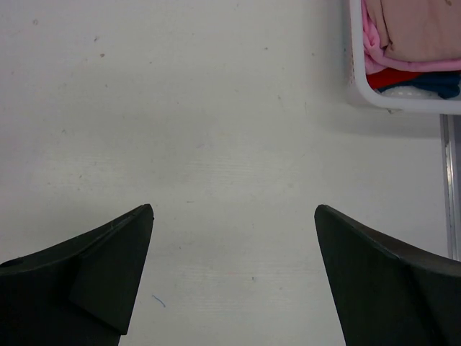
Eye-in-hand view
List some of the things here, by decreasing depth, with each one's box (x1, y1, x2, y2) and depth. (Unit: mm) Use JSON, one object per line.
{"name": "dark blue cloth", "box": [378, 72, 461, 99], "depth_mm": 421}
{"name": "red cloth", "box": [367, 68, 423, 89], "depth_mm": 408}
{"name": "beige folded cloth", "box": [366, 0, 461, 62], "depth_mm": 377}
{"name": "pink cloth", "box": [362, 0, 461, 74], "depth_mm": 371}
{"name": "white plastic basket", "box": [347, 0, 461, 115], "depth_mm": 340}

